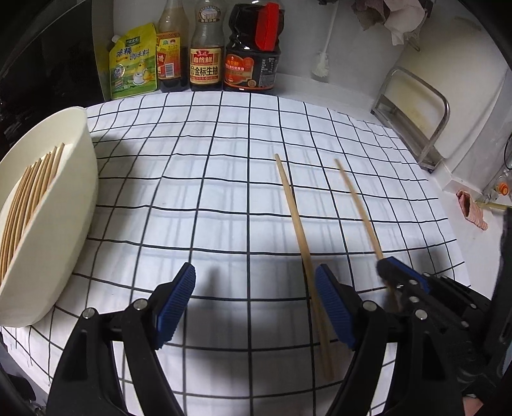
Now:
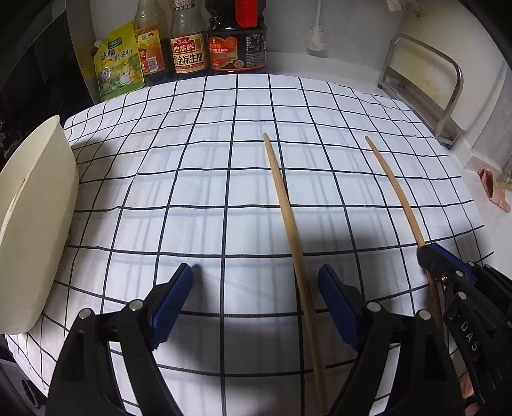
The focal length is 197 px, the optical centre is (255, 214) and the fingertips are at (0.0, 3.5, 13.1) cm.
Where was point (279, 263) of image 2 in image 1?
[291, 260]
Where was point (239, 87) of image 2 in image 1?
[252, 107]
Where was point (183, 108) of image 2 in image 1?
[200, 119]
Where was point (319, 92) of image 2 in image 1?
[320, 118]
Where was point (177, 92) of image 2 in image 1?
[194, 103]
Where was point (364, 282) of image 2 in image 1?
[354, 281]
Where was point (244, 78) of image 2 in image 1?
[256, 98]
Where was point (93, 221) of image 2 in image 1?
[117, 216]
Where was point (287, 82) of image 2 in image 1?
[293, 106]
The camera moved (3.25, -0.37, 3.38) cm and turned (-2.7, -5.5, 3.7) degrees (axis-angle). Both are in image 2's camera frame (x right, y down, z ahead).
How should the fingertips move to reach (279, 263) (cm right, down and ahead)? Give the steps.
Match in image 1: (291, 260)
Lens distortion: small
With the camera's turn undone = (291, 260) rotated by (2.7, 5.5, -3.7) degrees = (313, 248)
Disparity in x = 313 - 279 = 34 px
Pixels from centre = 313 - 255 = 58 px
Depth = (focal length * move right - pixels from centre * move ahead) / disparity = (197 * 3.25 - 58 * 3.38) / 34 = (640.25 - 196.04) / 34 = 444.21 / 34 = 13.1 cm
Right of the camera = (x - centre x) * depth / focal length = (279 - 255) * 13.1 / 197 = 1.6 cm
Down from the camera = (y - centre y) * depth / focal length = (263 - 214) * 13.1 / 197 = 3.3 cm
Offset = (right, down, depth) - fingertips = (1.6, 3.3, 13.1) - (0.0, 3.5, 13.1) = (1.6, -0.2, 0.0) cm
If I closed now, would that point be between the fingertips? yes
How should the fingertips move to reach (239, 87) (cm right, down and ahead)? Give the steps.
Match in image 1: (252, 107)
Lens distortion: large, but it mostly cancels out here
With the camera's turn undone = (252, 107) rotated by (2.7, 5.5, -3.7) degrees = (264, 94)
Disparity in x = 264 - 239 = 25 px
Pixels from centre = 264 - 255 = 9 px
Depth = (focal length * move right - pixels from centre * move ahead) / disparity = (197 * 3.25 - 9 * 3.38) / 25 = (640.25 - 30.42) / 25 = 609.83 / 25 = 24.4 cm
Right of the camera ≈ -2.4 cm
Down from the camera ≈ -18.6 cm
Offset = (right, down, depth) - fingertips = (-2.4, -18.6, 24.4) - (0.0, 3.5, 13.1) = (-2.4, -22.1, 11.3) cm
If I closed now, would that point be between the fingertips? no
